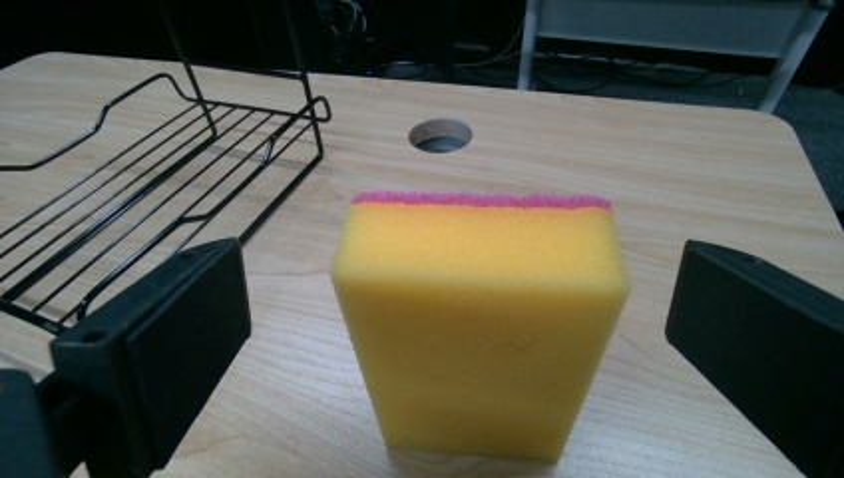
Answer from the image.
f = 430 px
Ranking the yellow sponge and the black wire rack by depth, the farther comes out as the black wire rack.
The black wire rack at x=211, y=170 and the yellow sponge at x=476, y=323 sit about 0.290 m from each other.
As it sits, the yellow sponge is 0.111 m tall.
